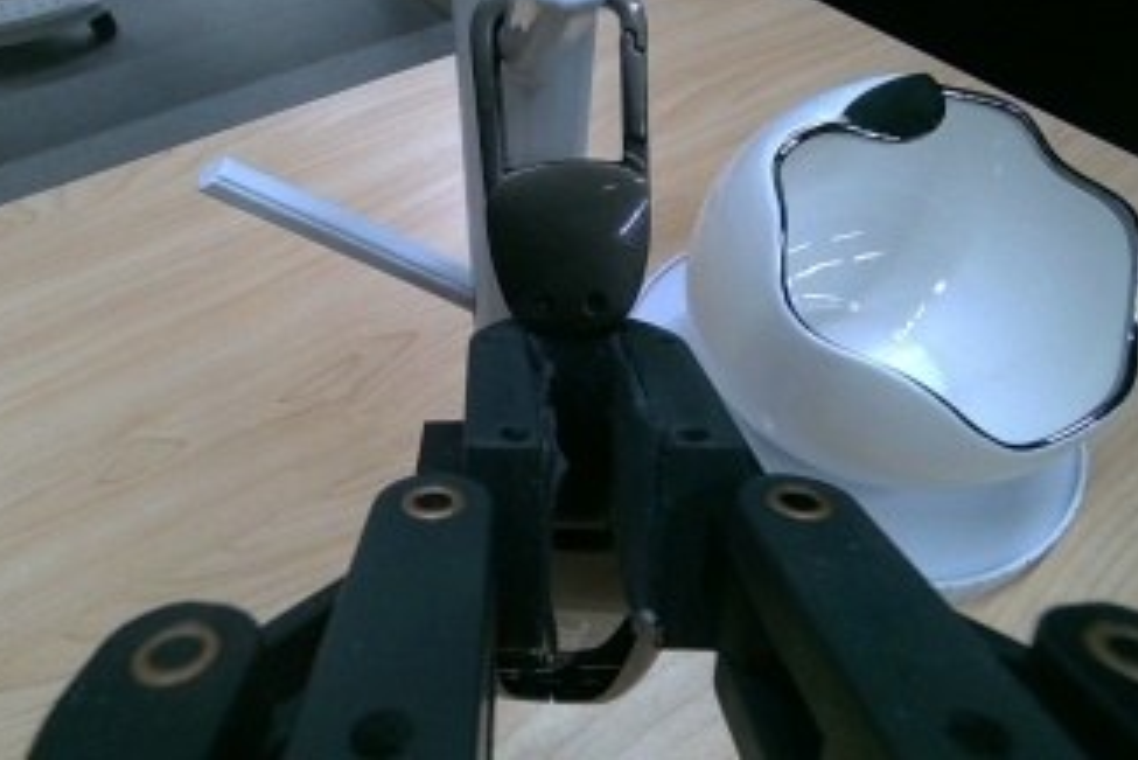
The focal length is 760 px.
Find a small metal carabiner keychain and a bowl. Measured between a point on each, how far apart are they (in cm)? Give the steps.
Small metal carabiner keychain: pixel (569, 218), depth ≈ 10.6 cm
Bowl: pixel (919, 278), depth ≈ 27.9 cm
Offset across the image ≈ 14.8 cm
Depth offset = 27.9 - 10.6 = 17.3 cm
Total distance = √(offset across the image² + depth offset²) = √(14.8² + 17.3²) = 22.8 cm
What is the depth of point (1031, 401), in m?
0.238
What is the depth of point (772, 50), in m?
0.474
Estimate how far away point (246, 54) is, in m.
1.534
